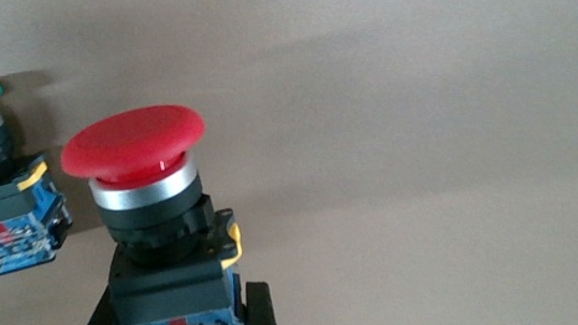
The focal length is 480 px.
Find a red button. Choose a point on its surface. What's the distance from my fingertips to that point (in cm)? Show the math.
Where the fingertips would meet: at (187, 306), depth ≈ 16.4 cm
Red button: at (134, 148), depth ≈ 12.5 cm
Ahead = object depth - fingertip depth = 12.5 - 16.4 = -3.9 cm
Right of the fingertips ≈ -1.1 cm
Down from the fingertips ≈ -5.6 cm
Total distance = √(ahead² + right² + down²) = √((-3.9)² + (-1.1)² + (-5.6)²) = 6.9 cm
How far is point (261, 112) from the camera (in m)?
0.214
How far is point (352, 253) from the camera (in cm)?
23.7
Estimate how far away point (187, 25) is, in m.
0.201
